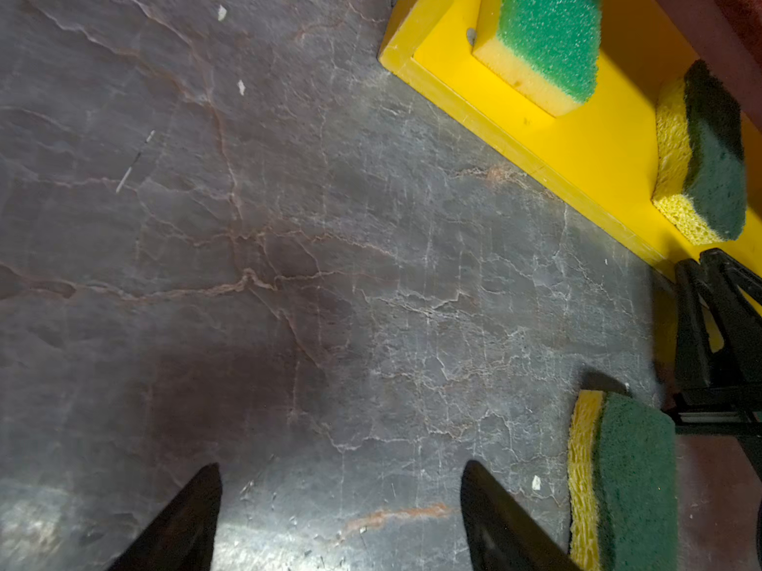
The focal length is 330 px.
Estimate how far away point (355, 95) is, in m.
0.16
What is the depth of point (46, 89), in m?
0.11
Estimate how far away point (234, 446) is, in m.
0.12
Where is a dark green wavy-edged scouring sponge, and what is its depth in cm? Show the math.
Location: (621, 447)
Endpoints: (570, 490), (675, 489)
Apparent size = sqrt((675 - 570)**2 + (490 - 489)**2) = 105 px
True size ~ 5.9 cm
Depth = focal length * true size / apparent size = 330 * 5.9 / 105 = 18.5 cm
